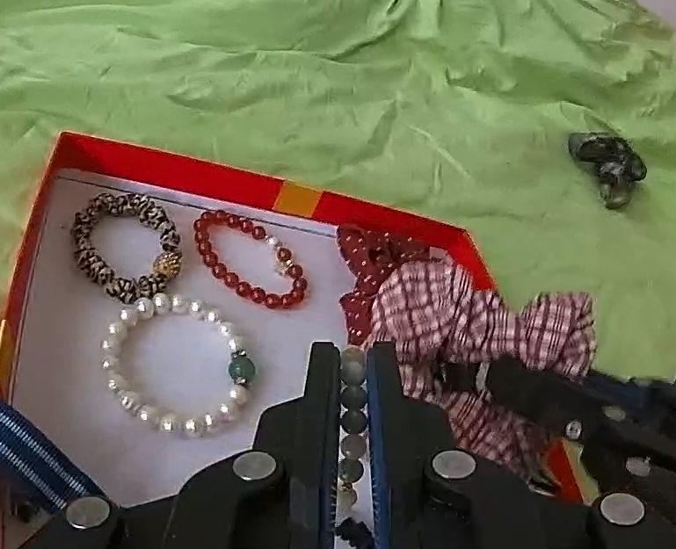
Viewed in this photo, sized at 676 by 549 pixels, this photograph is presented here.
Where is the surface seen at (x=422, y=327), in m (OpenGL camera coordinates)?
(0.027, -0.017, -0.174)

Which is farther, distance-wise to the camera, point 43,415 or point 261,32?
point 261,32

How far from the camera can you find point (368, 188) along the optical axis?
385 mm

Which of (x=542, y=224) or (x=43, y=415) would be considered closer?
(x=43, y=415)

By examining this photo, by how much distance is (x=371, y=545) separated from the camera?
20.6 cm

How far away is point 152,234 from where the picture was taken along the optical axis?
0.262 metres

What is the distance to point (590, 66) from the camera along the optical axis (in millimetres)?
577

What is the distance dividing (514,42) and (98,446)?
58.4 cm

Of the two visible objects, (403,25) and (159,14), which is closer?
(159,14)

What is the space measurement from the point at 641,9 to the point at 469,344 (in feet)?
2.210

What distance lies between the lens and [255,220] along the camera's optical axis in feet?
1.004

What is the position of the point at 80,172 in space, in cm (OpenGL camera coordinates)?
(-13.6, 5.1, -25.8)

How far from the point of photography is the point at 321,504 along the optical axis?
7.9 centimetres

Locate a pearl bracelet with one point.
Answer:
[175,379]

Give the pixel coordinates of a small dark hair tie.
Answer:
(610, 163)

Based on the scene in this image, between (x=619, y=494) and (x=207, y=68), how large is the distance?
15.70 inches

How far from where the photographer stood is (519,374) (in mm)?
167

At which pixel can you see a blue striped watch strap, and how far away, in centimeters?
[8,440], 14.5 centimeters

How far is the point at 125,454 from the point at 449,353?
129mm

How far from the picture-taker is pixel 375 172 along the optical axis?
1.318 feet

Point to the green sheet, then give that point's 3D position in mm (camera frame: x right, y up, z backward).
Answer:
[184,27], at (-129, 200, -398)
